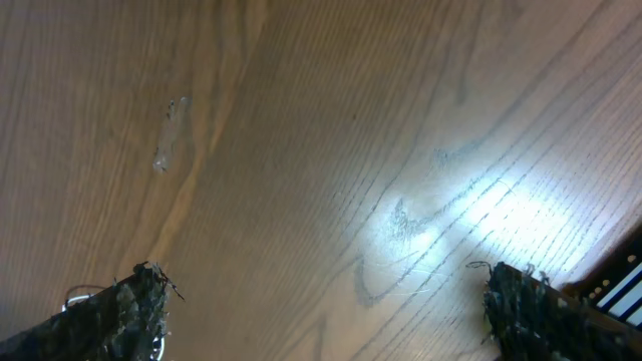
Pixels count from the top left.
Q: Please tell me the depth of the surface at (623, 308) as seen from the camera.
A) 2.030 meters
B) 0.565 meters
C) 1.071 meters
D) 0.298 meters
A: D)
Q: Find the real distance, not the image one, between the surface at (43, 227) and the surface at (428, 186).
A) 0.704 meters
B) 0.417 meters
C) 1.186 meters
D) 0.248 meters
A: B)
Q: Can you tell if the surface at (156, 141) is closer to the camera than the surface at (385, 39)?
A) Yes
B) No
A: B)
